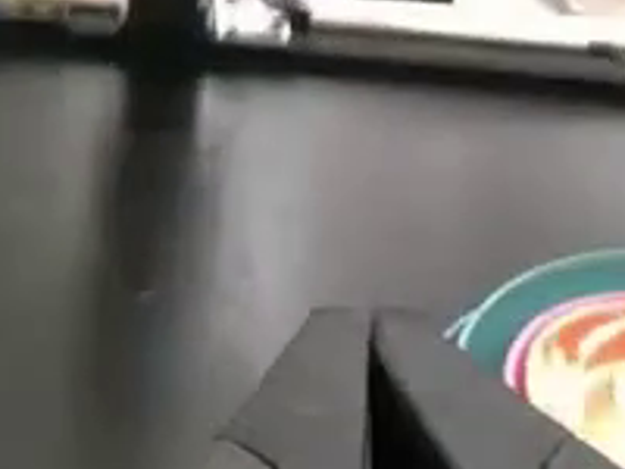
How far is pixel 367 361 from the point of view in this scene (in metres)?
0.09

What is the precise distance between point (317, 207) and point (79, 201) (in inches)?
4.70

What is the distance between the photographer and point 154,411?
0.37 meters

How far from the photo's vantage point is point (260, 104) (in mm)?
628

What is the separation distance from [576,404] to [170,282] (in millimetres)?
186

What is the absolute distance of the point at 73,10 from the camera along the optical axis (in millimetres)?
702

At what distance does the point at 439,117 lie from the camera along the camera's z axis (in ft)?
2.14

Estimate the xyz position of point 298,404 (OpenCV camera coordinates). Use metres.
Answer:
(-0.001, 0.014, 0.082)

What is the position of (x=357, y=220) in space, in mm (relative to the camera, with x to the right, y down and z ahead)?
(22, -7, 514)

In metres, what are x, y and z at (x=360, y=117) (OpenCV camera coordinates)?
(0.029, -0.073, 0.634)

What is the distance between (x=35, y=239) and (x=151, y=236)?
0.05m

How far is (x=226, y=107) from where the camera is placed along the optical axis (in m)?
0.62

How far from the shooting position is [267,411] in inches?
3.16

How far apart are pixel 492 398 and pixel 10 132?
504mm

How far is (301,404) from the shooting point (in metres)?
0.08

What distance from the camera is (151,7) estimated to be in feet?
2.18
